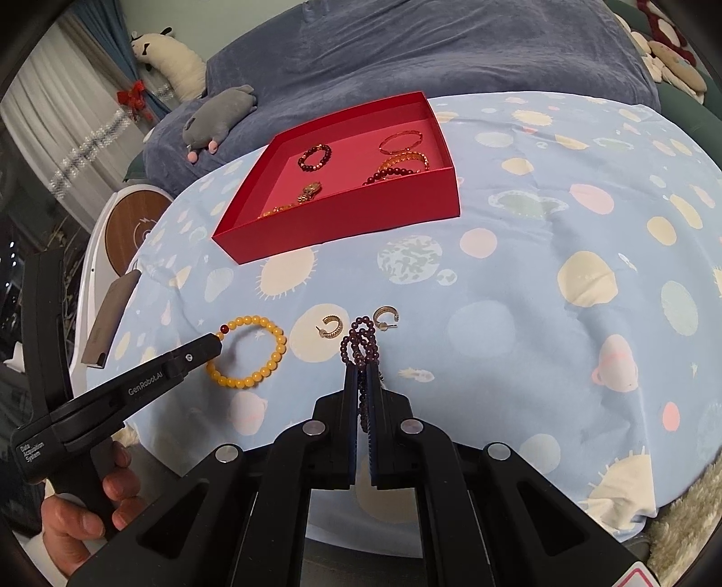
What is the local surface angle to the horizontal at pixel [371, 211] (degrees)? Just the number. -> 88
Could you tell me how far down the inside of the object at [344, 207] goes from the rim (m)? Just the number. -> 0.05
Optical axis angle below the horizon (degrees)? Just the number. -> 50
